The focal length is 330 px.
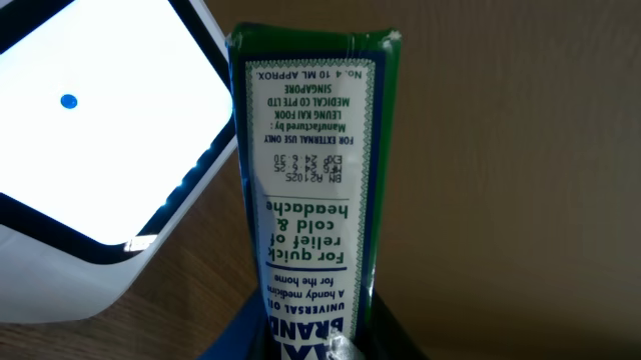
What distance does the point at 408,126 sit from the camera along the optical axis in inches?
9.07

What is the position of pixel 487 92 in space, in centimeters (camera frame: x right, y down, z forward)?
(10.2, -5.2, 19.4)

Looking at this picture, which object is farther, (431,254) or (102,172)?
(431,254)

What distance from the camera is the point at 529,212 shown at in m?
0.274

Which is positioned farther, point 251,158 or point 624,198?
point 624,198

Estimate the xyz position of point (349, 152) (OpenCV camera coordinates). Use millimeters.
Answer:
(6, -5, 61)

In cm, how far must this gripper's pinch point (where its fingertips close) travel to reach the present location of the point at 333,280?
3.2

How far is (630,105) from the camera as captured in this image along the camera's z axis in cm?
18.0

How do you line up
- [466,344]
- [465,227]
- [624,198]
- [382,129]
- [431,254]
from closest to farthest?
[382,129] → [624,198] → [465,227] → [431,254] → [466,344]

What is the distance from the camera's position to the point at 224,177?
10.62 inches

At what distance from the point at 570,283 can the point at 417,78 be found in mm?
320

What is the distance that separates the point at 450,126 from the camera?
0.221 meters

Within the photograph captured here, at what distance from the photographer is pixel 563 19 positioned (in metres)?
0.154

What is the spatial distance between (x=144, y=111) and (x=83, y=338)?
13.1cm

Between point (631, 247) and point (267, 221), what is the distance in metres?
0.358

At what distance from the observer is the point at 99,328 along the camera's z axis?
168mm

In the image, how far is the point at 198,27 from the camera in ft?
0.384

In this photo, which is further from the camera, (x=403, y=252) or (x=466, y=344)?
(x=466, y=344)

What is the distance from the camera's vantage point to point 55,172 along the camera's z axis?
9.0 centimetres

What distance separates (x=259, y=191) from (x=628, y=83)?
0.695 ft

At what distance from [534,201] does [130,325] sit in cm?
30.0

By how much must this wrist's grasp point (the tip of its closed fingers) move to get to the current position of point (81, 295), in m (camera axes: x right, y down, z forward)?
(-0.077, 0.003, 0.010)

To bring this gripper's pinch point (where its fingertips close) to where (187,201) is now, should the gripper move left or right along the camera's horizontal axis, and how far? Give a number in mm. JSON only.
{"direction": "left", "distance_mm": 52}

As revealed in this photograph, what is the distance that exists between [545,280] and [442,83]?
0.300 meters

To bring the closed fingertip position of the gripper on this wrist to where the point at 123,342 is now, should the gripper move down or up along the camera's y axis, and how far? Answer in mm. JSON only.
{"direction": "down", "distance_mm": 57}

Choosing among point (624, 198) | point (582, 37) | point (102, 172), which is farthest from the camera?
point (624, 198)

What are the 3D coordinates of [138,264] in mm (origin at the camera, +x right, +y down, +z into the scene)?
(-66, 31, 119)
